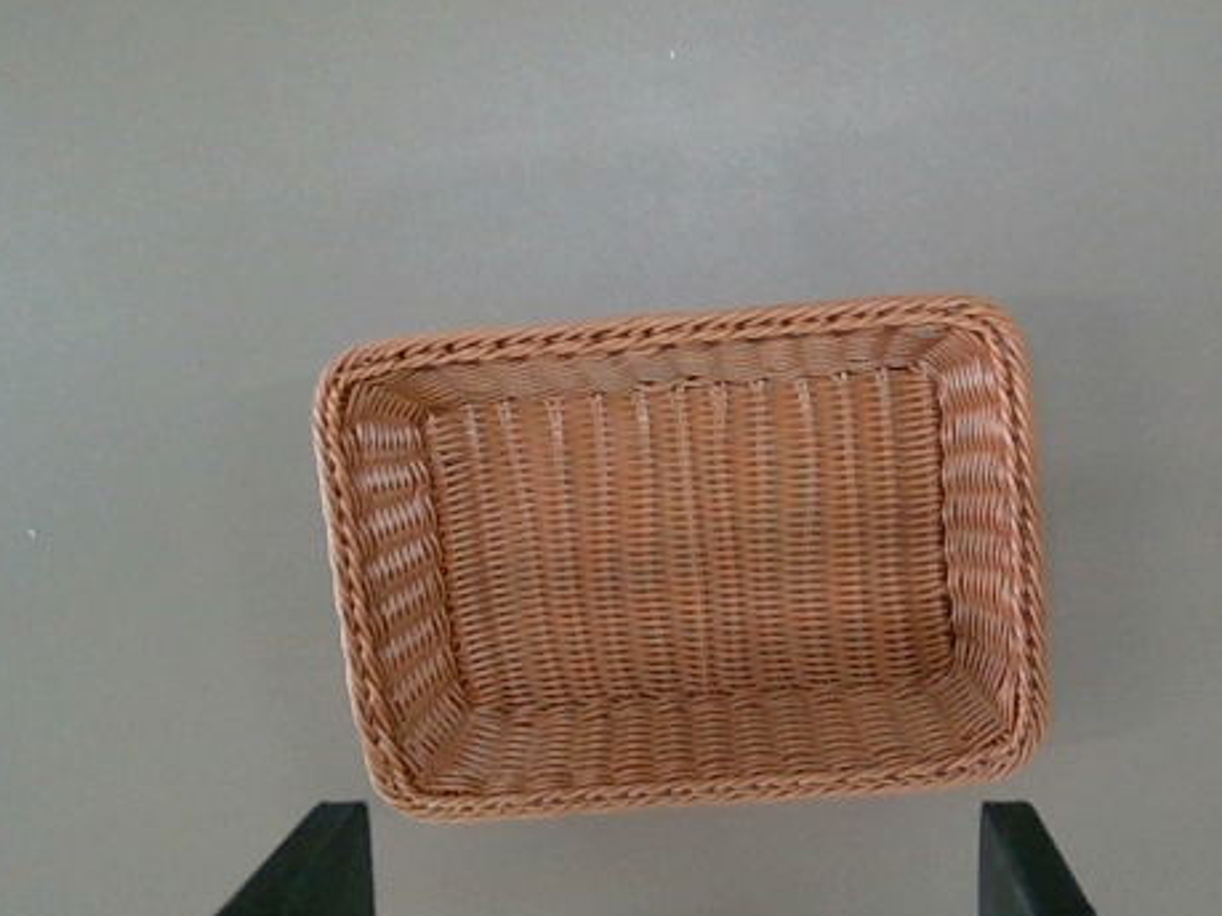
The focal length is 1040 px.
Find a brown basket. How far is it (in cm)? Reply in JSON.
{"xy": [701, 555], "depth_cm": 56.1}
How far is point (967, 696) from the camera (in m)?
0.547
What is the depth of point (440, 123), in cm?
53.8
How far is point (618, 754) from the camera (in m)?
0.540
